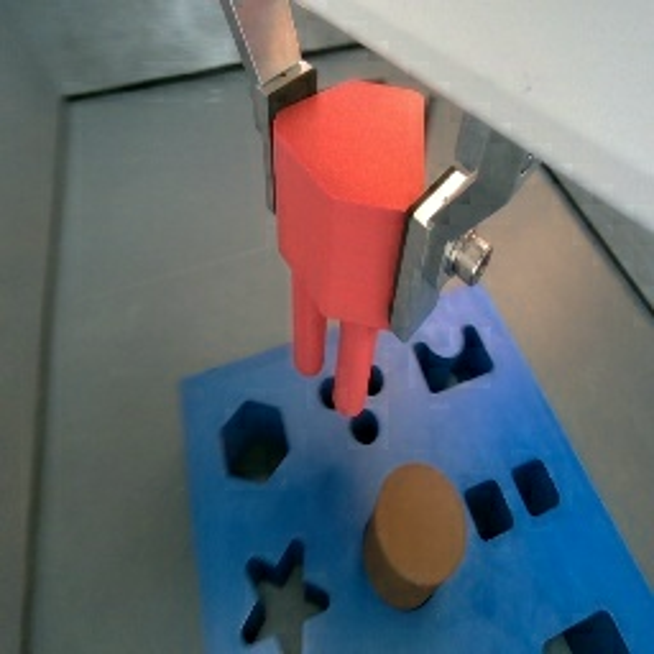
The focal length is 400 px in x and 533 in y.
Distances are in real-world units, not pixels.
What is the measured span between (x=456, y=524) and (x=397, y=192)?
0.12 m

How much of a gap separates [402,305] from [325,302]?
0.03m

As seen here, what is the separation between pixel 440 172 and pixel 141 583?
403mm

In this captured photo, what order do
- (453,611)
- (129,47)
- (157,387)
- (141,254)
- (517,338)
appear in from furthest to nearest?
(129,47), (141,254), (517,338), (157,387), (453,611)

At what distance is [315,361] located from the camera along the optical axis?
192 millimetres

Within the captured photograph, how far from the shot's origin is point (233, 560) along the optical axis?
21.4 centimetres

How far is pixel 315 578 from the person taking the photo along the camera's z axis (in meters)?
0.21

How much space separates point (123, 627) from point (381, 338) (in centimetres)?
21.3

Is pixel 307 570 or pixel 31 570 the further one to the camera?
pixel 31 570

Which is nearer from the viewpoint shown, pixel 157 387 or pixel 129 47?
pixel 157 387

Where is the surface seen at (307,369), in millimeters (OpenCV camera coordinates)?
(-6, 14, 193)

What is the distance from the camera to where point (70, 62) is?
1.566 feet

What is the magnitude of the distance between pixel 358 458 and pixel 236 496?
7.4 cm

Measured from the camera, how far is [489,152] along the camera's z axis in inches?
3.49

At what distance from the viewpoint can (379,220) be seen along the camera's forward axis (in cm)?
12.5

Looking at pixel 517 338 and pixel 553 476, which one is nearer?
pixel 553 476

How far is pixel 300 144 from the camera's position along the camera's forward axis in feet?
0.42

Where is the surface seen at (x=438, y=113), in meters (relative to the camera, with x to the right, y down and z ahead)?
(0.148, -0.203, 0.497)

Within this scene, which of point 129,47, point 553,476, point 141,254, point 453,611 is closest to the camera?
point 453,611

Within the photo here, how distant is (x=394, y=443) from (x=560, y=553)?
0.329 ft

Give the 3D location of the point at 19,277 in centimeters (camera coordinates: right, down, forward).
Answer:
(-25.1, -3.3, 33.0)

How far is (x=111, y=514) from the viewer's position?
27.1 centimetres

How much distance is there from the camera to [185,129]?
46.9cm
